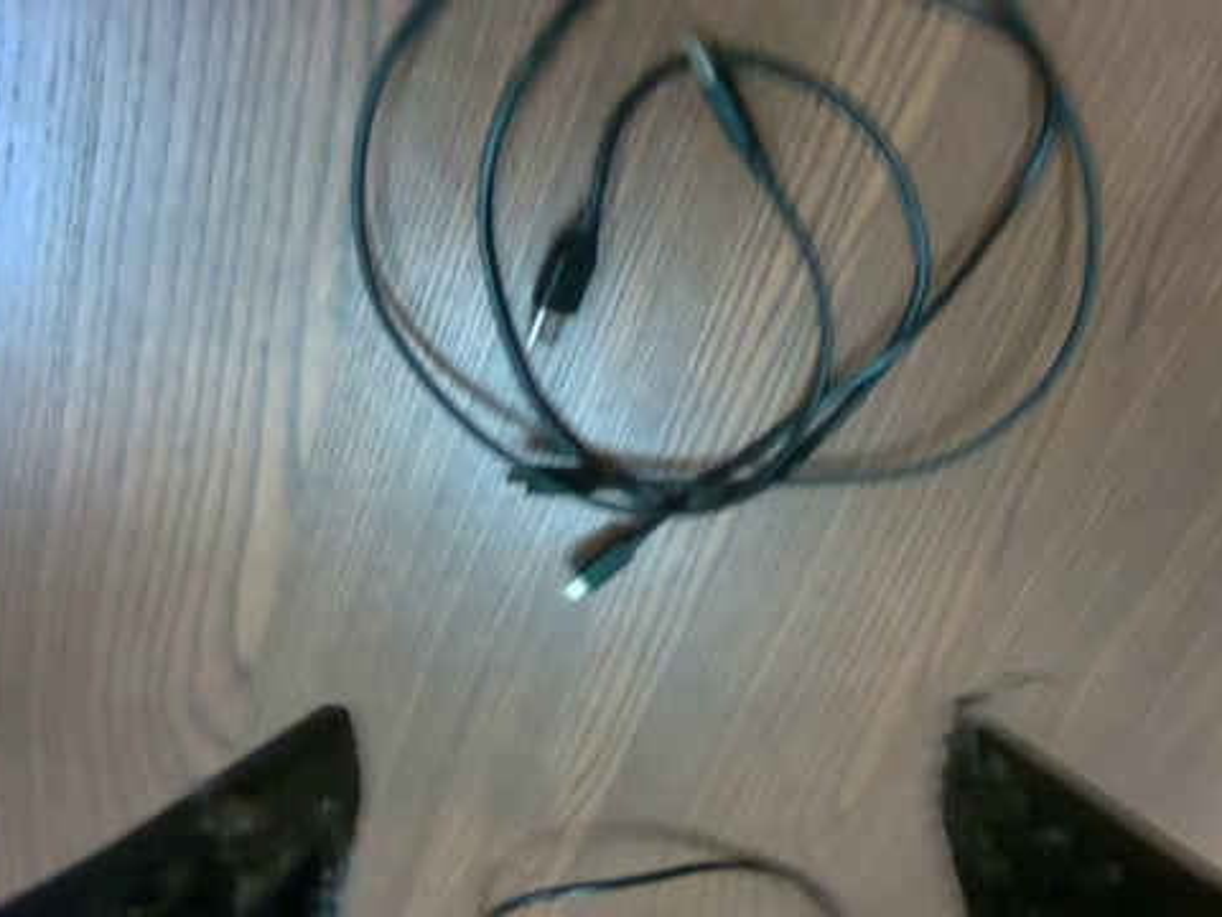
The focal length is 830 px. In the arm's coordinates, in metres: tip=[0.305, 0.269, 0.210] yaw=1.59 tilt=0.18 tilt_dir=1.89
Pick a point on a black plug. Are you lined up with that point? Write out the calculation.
Black plug: pixel (574, 250)
Spot straight below the gripper: (555, 317)
Gap right in the image ~ 0.007 m
Gap up in the image ~ 0.023 m
Image right, in the arm's axes = (cos(yaw), sin(yaw)) = (cos(1.59), sin(1.59)) = (-0.019, 1.000)
Image up, in the arm's axes = (-sin(yaw), cos(yaw)) = (-1.000, -0.019)
Move = gap right * image right + gap up * image up = 0.007 * (-0.019, 1.000) + 0.023 * (-1.000, -0.019) = (-0.023, 0.007) m
Target = tip + move = (0.305, 0.269) + (-0.023, 0.007) = (0.282, 0.276) m
Length of the move = sqrt((-0.023)**2 + 0.007**2) = 0.024 m
Lined up (within 0.02 m)? 0.024 >= 0.02, so no
